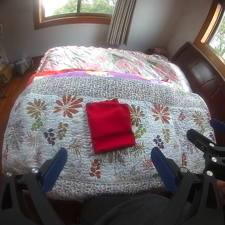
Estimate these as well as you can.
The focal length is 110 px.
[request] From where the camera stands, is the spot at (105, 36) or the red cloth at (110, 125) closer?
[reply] Between the red cloth at (110, 125) and the spot at (105, 36), the nearer to the camera turns out to be the red cloth at (110, 125).
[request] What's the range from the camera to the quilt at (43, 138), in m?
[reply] The distance between the lens and the quilt at (43, 138) is 0.457 meters.
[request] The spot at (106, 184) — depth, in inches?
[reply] The distance from the camera to the spot at (106, 184) is 16.9 inches.
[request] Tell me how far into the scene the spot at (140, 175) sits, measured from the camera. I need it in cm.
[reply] The spot at (140, 175) lies at roughly 47.1 centimeters from the camera.
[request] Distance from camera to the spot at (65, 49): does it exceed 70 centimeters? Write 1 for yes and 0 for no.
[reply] 1
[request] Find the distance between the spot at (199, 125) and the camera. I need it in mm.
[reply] In camera coordinates, the spot at (199, 125) has a depth of 638 millimeters.
